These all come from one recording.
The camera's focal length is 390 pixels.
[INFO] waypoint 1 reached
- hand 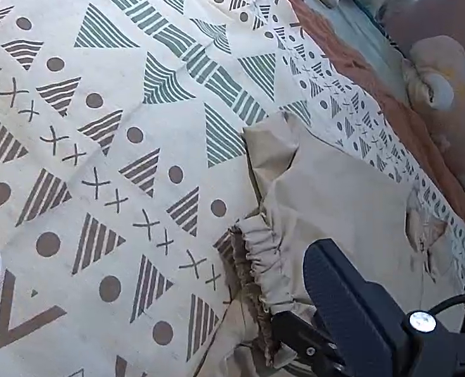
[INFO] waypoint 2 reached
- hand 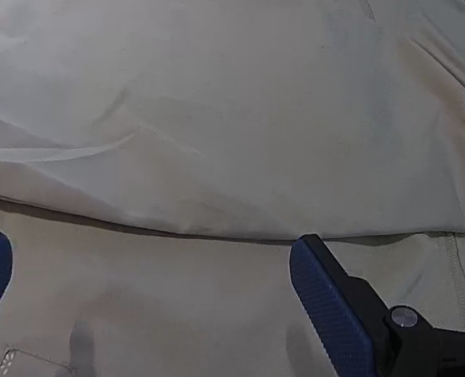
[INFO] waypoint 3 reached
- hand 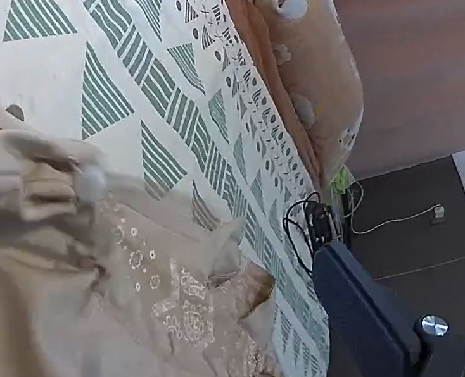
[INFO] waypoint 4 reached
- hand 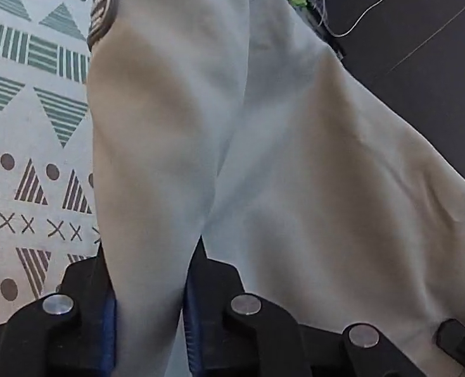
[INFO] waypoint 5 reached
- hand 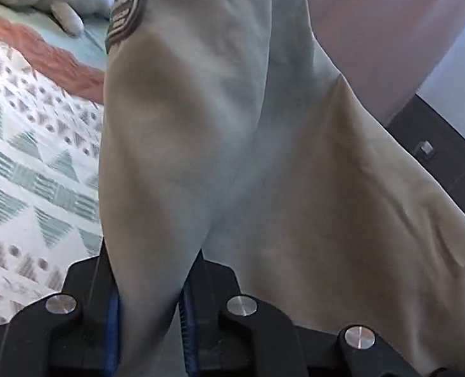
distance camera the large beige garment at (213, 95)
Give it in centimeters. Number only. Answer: 10.5
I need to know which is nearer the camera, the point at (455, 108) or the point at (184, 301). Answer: point at (184, 301)
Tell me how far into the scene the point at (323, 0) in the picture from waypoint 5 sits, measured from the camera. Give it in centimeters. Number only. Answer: 162.0
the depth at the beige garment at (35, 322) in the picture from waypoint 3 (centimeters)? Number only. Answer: 14.5
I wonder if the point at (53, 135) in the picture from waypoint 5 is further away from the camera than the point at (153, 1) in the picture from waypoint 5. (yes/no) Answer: yes
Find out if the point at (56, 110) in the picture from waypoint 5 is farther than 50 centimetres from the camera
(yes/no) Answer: yes
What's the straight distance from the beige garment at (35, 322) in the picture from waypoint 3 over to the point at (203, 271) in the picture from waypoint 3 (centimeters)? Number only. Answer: 16.4
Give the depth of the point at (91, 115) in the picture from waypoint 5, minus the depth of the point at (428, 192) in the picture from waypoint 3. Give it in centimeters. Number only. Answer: -109.4
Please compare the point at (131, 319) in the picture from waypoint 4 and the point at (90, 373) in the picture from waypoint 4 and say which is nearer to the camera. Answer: point at (90, 373) in the picture from waypoint 4
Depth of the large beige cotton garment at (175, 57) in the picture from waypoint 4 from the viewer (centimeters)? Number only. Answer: 10.3
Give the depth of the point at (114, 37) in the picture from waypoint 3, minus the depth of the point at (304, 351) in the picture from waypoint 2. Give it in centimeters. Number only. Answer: 11.1
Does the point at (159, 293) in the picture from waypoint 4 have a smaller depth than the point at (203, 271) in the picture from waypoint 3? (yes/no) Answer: yes
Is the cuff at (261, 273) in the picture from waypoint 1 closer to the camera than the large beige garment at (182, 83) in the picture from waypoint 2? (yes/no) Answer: no
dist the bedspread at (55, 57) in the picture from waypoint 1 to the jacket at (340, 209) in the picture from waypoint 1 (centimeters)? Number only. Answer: 34.3
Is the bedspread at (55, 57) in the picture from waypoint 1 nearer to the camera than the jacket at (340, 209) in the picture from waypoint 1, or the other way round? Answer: bedspread
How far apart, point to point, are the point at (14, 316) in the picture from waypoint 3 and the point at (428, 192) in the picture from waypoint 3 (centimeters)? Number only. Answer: 211.5
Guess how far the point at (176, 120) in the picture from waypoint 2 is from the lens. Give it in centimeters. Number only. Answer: 21.7
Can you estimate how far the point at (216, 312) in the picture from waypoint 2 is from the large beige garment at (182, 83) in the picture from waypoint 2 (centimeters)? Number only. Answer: 13.8
